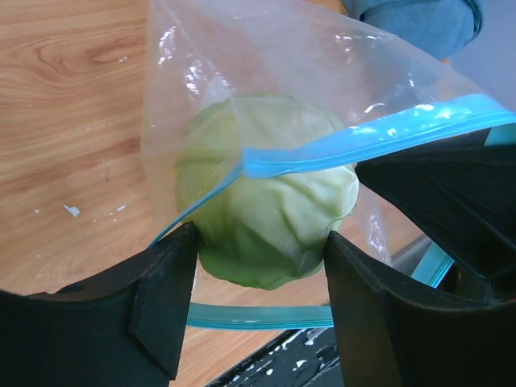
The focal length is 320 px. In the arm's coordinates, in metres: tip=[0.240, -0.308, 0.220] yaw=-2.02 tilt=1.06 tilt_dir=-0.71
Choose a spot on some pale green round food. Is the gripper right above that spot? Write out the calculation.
Pale green round food: pixel (264, 230)
Going straight down, the gripper lands at: (261, 235)
Offset right in the picture ≈ -0.008 m
Offset up in the picture ≈ 0.001 m
Picture right, in the arm's axes = (cos(yaw), sin(yaw)) = (cos(-2.02), sin(-2.02)) = (-0.434, -0.901)
Picture up, in the arm's axes = (-sin(yaw), cos(yaw)) = (0.901, -0.434)
Move = offset right × picture right + offset up × picture up = -0.008 × (-0.434, -0.901) + 0.001 × (0.901, -0.434) = (0.004, 0.007) m
New position = tip + move = (0.240, -0.308) + (0.004, 0.007) = (0.244, -0.301) m
Distance to move = √(0.004² + 0.007²) = 0.008 m
Lined up (within 0.02 m)? 0.008 < 0.02, so yes
